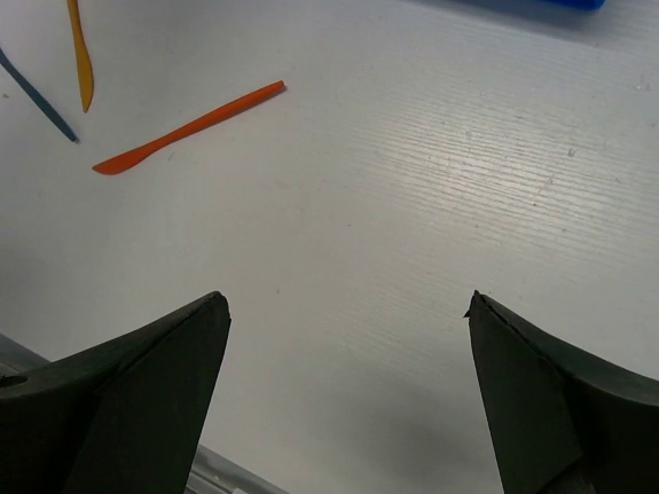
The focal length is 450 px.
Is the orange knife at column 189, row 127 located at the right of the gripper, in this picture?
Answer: no
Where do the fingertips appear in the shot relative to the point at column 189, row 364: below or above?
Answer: above
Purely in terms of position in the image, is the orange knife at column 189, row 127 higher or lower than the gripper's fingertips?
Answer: higher
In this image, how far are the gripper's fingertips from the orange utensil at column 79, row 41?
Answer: 0.399 metres
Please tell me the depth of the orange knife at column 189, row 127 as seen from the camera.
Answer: 0.355 metres
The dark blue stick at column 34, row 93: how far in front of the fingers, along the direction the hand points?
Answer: 0.284 metres
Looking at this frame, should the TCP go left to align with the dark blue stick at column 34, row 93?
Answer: yes
